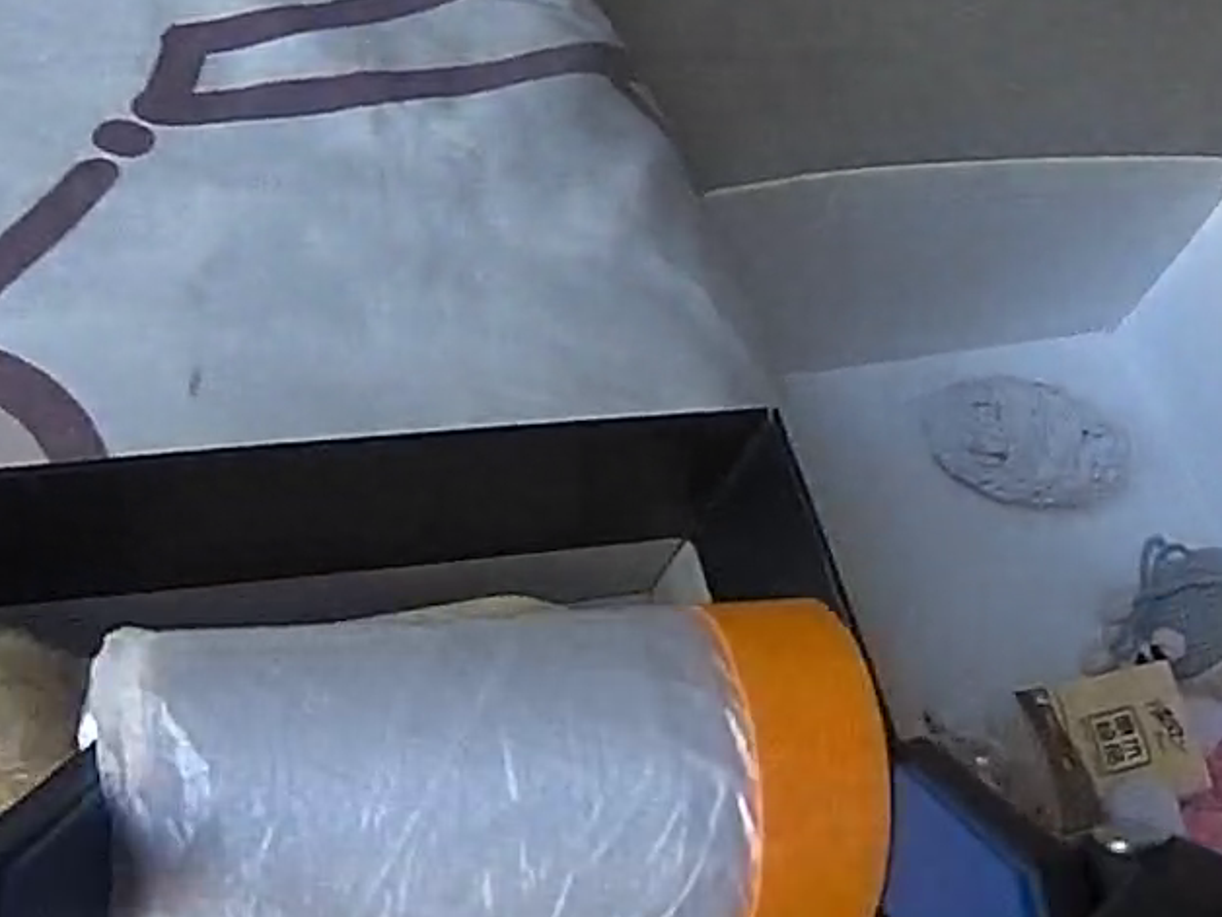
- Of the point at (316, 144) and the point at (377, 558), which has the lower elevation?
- The point at (316, 144) is lower.
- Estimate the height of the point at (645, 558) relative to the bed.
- Its height is 2.3 centimeters.
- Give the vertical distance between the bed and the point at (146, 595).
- It's 2.9 centimeters up.
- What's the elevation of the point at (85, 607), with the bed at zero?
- It's 2.8 centimeters up.
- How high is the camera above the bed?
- The camera is at 26.2 centimeters.
